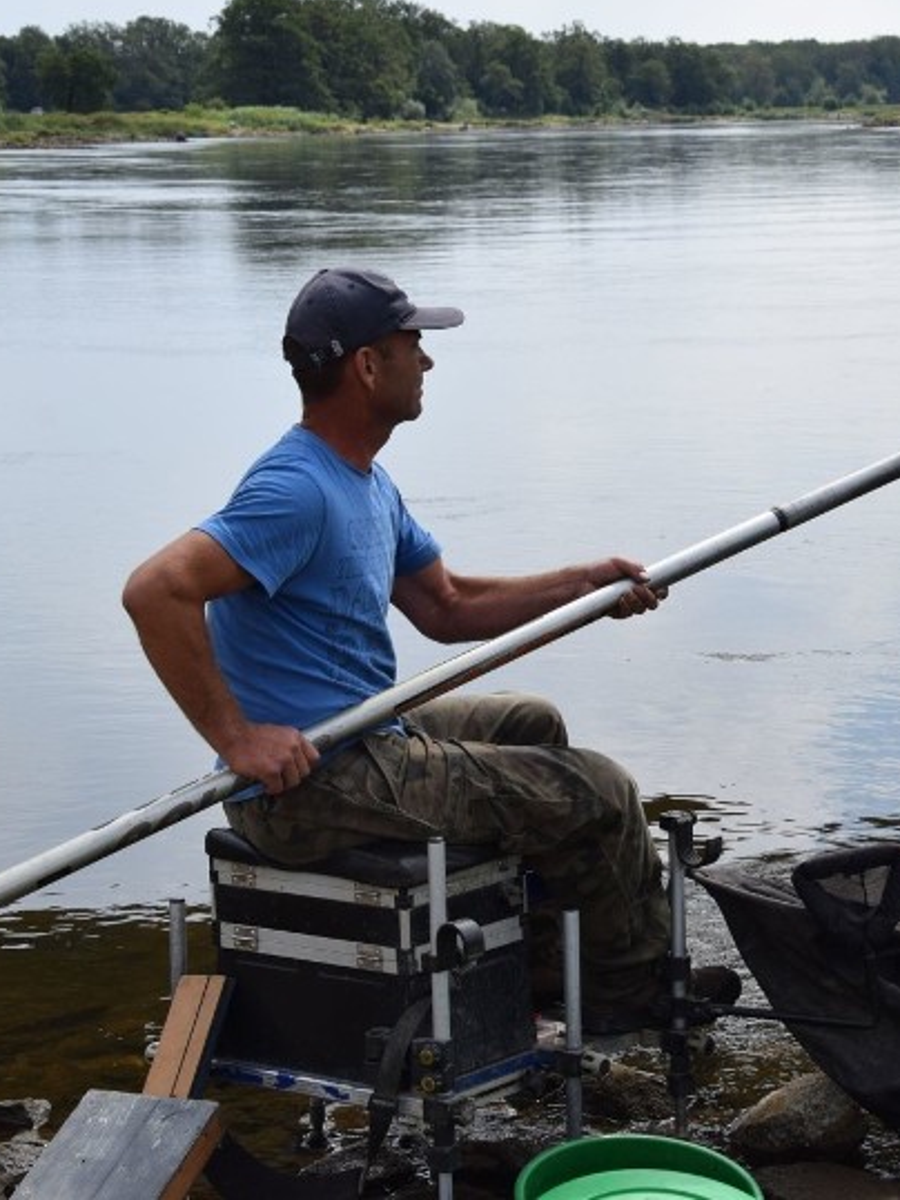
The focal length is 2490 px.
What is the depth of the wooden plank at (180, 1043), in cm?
438.3
